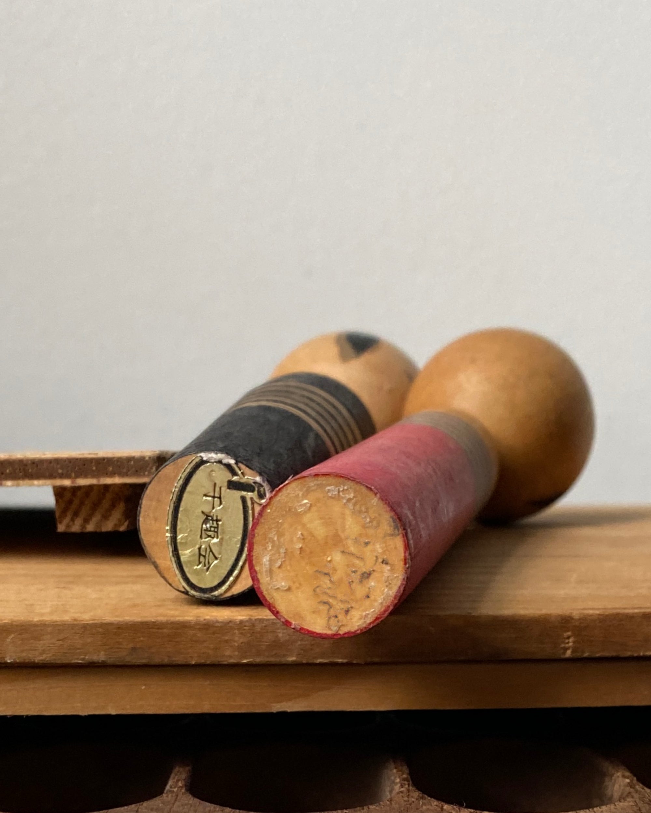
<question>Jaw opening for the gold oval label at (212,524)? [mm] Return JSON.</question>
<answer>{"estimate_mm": 16}</answer>
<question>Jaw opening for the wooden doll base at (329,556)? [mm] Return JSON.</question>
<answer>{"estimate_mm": 29}</answer>
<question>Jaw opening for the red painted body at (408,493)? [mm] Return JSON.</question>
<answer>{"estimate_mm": 27}</answer>
